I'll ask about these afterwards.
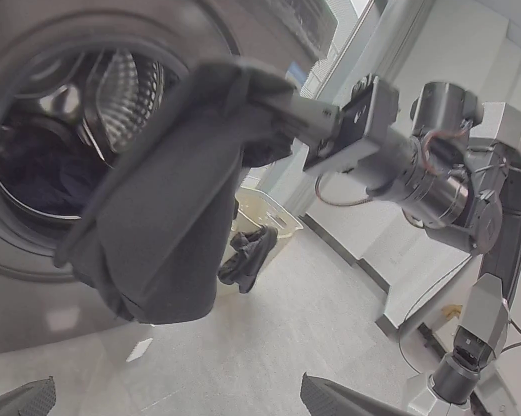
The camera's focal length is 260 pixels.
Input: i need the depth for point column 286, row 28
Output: Roughly 14 in
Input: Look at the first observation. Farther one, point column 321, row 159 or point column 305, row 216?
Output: Point column 305, row 216
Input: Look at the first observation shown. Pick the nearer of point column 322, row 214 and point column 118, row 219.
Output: Point column 118, row 219
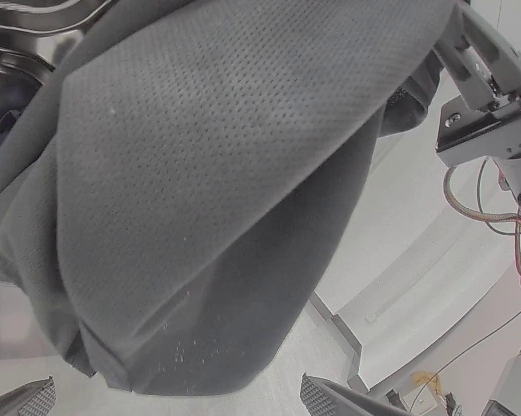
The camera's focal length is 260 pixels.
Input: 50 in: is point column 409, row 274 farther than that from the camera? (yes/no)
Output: Yes
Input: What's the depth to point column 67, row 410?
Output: Roughly 11 in
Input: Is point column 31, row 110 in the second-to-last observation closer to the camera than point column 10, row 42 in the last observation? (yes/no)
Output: No
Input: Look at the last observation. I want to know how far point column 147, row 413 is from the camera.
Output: Roughly 15 in
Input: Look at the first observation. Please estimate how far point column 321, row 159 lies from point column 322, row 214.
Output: Roughly 98 in
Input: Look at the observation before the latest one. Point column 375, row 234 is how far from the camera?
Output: Roughly 95 in
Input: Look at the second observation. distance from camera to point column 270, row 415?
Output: Roughly 28 in
